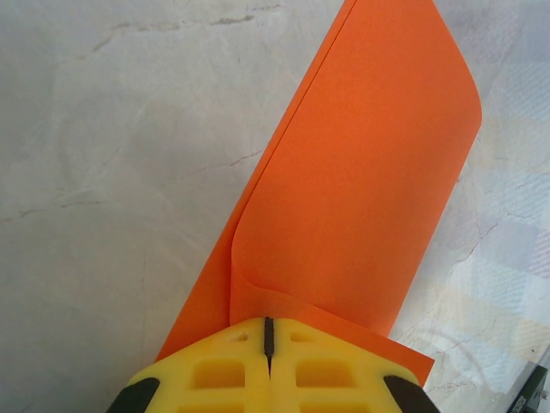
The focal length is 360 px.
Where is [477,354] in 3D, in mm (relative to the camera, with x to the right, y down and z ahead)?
(139, 102, 246)

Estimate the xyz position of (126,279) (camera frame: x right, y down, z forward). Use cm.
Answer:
(-2.8, 1.4, 6.6)

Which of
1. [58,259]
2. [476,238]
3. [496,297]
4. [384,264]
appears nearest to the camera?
[58,259]

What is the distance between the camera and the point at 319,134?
0.299 ft

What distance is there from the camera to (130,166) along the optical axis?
6.2 centimetres

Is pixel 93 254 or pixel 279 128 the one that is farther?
pixel 279 128

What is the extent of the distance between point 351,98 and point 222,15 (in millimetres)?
43

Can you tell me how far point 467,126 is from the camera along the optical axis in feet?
0.488

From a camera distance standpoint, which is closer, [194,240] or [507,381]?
[194,240]

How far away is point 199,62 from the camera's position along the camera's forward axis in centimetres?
6.5

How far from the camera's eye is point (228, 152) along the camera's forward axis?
2.93 inches

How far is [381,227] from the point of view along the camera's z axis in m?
0.122

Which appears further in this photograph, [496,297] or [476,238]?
[496,297]

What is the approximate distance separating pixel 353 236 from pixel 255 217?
0.135ft

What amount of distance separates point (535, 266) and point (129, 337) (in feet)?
1.121

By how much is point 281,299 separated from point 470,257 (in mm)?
139

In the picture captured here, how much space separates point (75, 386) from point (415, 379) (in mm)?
61

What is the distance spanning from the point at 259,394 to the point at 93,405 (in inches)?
1.33

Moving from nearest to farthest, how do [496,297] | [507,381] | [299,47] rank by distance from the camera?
[299,47]
[496,297]
[507,381]

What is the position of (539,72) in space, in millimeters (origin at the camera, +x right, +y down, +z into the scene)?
(145, -74, 197)

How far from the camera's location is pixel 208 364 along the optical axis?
2.79 inches

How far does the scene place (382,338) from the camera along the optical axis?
127 mm

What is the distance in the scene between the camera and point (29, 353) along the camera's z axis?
0.188ft
